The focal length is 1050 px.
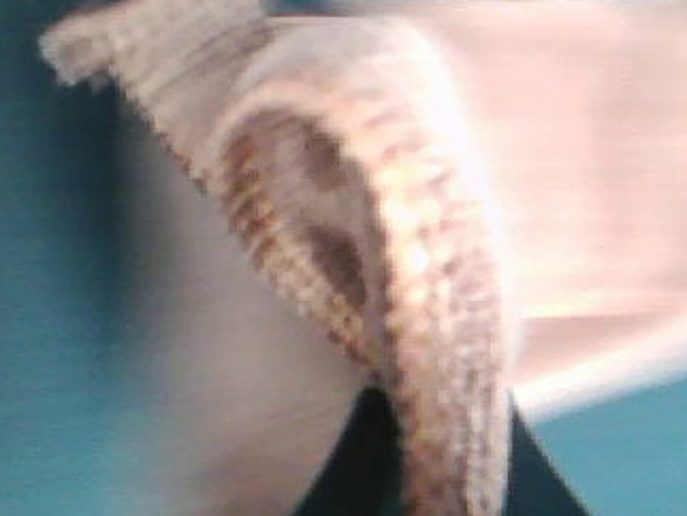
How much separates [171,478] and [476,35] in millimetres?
141

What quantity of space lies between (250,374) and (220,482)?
1.10 inches

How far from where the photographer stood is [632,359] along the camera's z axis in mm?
332

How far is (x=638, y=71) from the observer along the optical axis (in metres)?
0.32

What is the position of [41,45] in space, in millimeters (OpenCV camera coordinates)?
(-67, -47, 239)

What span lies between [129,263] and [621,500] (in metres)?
0.18

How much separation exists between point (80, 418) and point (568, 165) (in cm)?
15.0

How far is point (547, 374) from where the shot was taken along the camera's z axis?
314 mm

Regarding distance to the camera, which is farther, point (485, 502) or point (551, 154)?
point (551, 154)

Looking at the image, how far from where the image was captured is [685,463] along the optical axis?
35.7 cm

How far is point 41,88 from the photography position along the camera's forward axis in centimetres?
24.0

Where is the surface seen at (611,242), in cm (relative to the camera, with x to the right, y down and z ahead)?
(8.1, -0.5, 31.6)

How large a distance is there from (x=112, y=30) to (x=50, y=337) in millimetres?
72

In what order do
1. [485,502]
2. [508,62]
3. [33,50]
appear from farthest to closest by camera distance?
[508,62] > [33,50] > [485,502]

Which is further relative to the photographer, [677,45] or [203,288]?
[677,45]

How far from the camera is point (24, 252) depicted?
24.4 cm

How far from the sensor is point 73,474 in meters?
0.26

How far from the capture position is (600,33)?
0.31 metres

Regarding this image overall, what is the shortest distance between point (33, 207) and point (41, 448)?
0.06 metres

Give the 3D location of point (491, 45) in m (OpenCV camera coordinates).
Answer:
(0.041, -0.059, 0.288)

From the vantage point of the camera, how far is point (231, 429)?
27.2 cm

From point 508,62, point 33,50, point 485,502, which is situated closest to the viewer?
point 485,502
